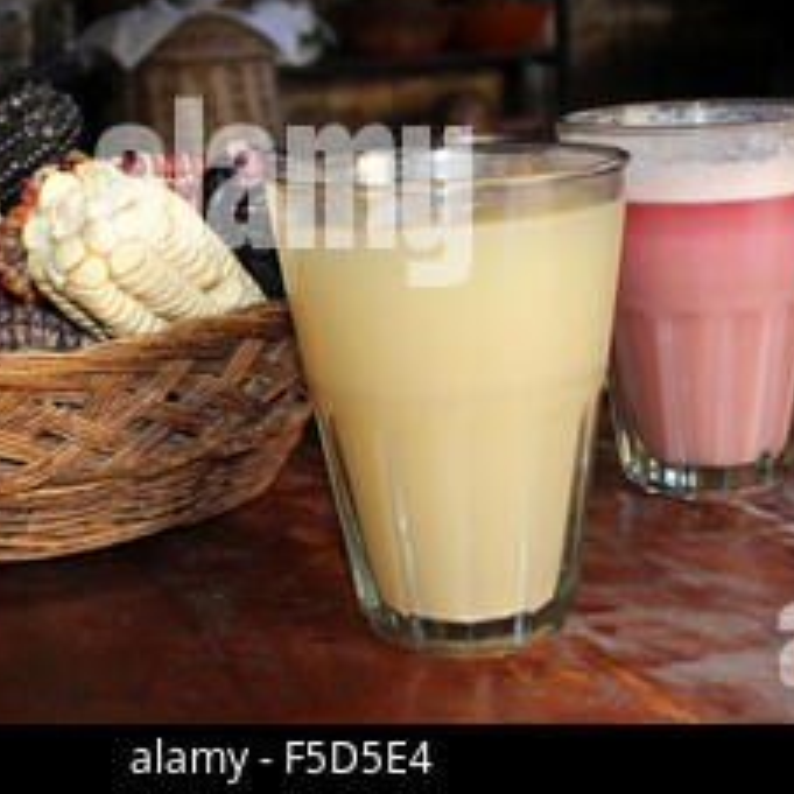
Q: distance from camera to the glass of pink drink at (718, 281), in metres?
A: 0.674 metres
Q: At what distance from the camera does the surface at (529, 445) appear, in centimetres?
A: 58.4 centimetres
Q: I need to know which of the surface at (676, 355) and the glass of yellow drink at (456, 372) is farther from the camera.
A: the surface at (676, 355)
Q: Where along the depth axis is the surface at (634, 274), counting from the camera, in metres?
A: 0.687 metres
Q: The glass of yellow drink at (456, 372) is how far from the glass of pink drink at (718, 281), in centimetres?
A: 16.3 centimetres
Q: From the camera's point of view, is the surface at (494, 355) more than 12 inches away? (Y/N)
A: Y
